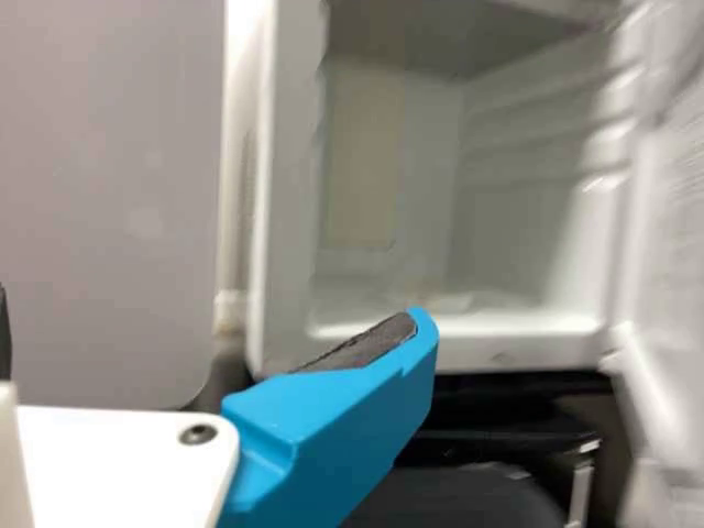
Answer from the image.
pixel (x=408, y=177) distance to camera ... 66.2 cm.
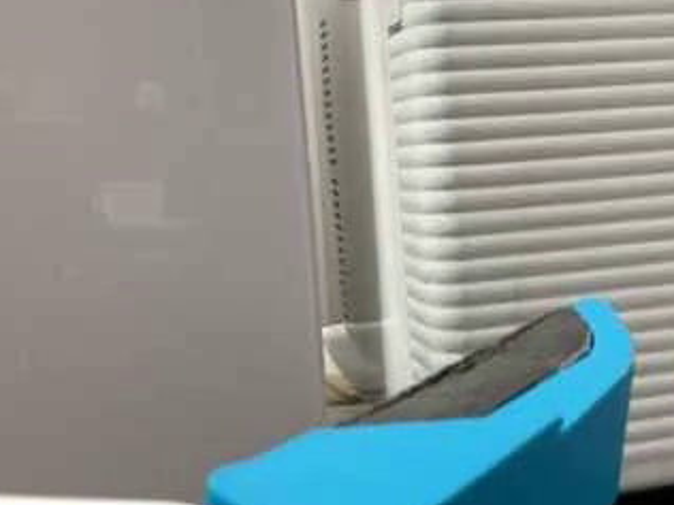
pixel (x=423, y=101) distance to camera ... 33.8 cm.
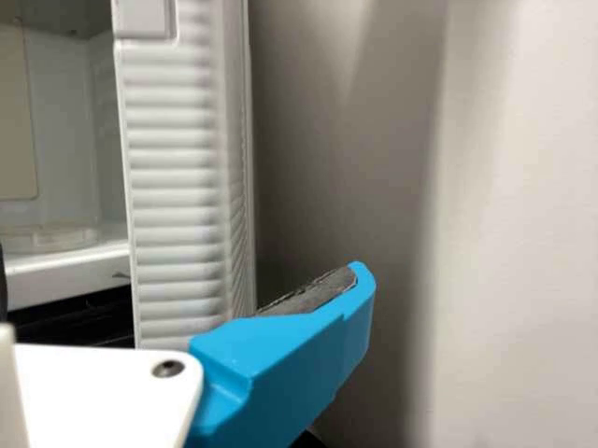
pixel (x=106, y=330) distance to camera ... 40.5 cm.
